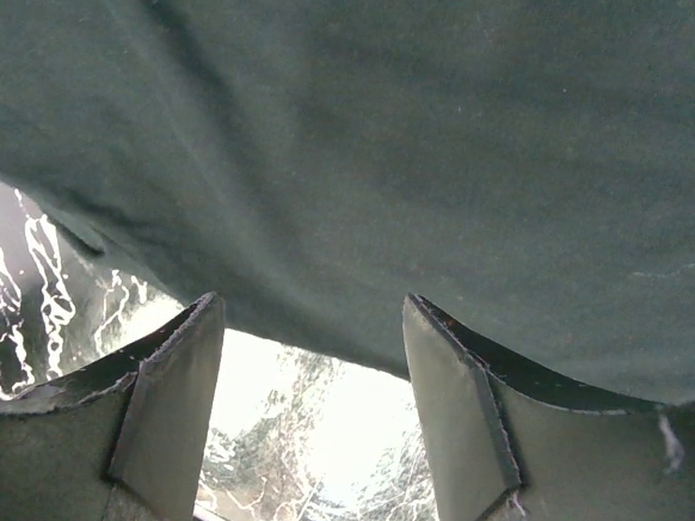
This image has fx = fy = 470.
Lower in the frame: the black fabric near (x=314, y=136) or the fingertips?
the fingertips
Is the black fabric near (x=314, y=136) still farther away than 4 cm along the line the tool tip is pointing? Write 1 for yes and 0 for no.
1
